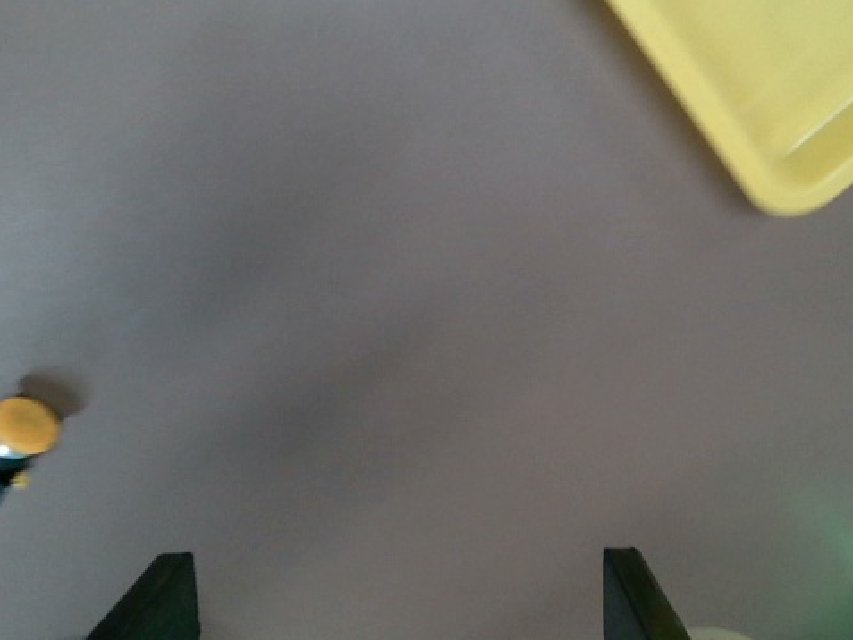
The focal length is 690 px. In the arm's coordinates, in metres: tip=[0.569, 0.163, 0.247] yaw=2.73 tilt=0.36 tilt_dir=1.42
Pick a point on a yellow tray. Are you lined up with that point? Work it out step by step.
Yellow tray: pixel (812, 15)
Where the gripper would land: (377, 219)
Offset right in the image: about 0.236 m
Offset up in the image: about 0.103 m
Image right, in the arm's axes = (cos(yaw), sin(yaw)) = (cos(2.73), sin(2.73)) = (-0.916, 0.400)
Image up, in the arm's axes = (-sin(yaw), cos(yaw)) = (-0.400, -0.916)
Move = offset right * image right + offset up * image up = 0.236 * (-0.916, 0.400) + 0.103 * (-0.400, -0.916) = (-0.257, 0.000) m
Target = tip + move = (0.569, 0.163) + (-0.257, 0.000) = (0.312, 0.163) m
Length of the move = sqrt((-0.257)^2 + 0.000^2) = 0.257 m
Lined up (within 0.02 m)? 0.257 >= 0.02, so no
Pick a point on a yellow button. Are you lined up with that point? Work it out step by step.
Yellow button: pixel (22, 424)
Where the gripper would land: (377, 219)
Offset right in the image: about -0.207 m
Offset up in the image: about -0.105 m
Image right, in the arm's axes = (cos(yaw), sin(yaw)) = (cos(2.73), sin(2.73)) = (-0.916, 0.400)
Image up, in the arm's axes = (-sin(yaw), cos(yaw)) = (-0.400, -0.916)
Move = offset right * image right + offset up * image up = -0.207 * (-0.916, 0.400) + (-0.105) * (-0.400, -0.916) = (0.232, 0.013) m
Target = tip + move = (0.569, 0.163) + (0.232, 0.013) = (0.801, 0.176) m
Length of the move = sqrt(0.232^2 + 0.013^2) = 0.232 m
Lined up (within 0.02 m)? 0.232 >= 0.02, so no
